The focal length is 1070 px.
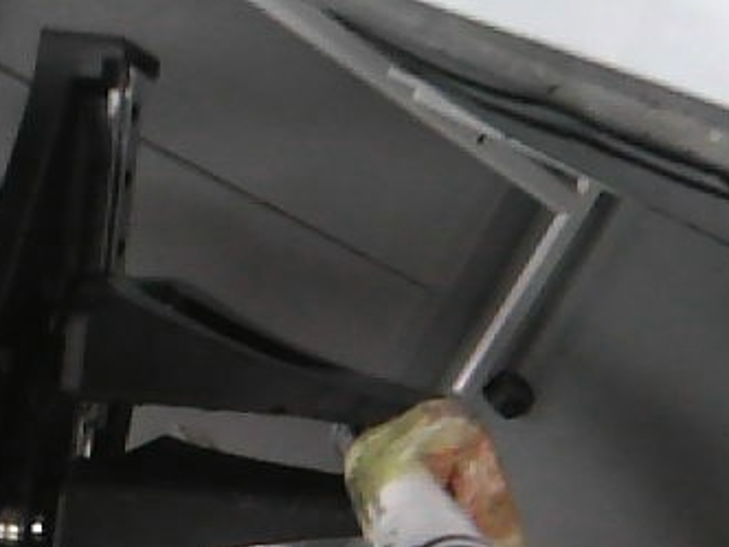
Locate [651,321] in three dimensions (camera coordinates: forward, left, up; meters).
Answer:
(1.321, -0.359, -0.060)

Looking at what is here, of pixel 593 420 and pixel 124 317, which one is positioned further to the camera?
pixel 593 420

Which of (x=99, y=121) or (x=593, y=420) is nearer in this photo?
(x=99, y=121)

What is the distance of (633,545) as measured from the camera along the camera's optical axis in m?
1.229

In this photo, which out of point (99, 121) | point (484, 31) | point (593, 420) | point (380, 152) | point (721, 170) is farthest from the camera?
point (593, 420)

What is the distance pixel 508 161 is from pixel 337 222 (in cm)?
21.4

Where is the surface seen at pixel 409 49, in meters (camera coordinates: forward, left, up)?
(0.468, -0.020, 0.096)

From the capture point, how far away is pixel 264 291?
1.256m

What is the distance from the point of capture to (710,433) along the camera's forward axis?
1.210 metres

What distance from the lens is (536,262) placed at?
1.392m

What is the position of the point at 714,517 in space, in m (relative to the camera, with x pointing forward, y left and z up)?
(1.170, -0.393, -0.274)

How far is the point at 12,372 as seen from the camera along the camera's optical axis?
21.0 cm

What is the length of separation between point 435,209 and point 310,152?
7.72 inches

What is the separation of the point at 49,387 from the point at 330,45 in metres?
0.871

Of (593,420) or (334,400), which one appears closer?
(334,400)

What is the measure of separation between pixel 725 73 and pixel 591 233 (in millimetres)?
1132

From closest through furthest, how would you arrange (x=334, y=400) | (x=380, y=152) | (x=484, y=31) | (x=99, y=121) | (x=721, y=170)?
(x=334, y=400), (x=99, y=121), (x=721, y=170), (x=484, y=31), (x=380, y=152)

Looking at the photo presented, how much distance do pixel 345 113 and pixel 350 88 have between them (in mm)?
28

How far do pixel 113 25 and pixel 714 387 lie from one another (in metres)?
0.758

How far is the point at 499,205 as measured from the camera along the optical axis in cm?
134.7

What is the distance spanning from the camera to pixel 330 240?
4.133 ft

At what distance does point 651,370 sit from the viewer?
129.7 cm

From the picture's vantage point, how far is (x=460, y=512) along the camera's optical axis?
0.564 ft
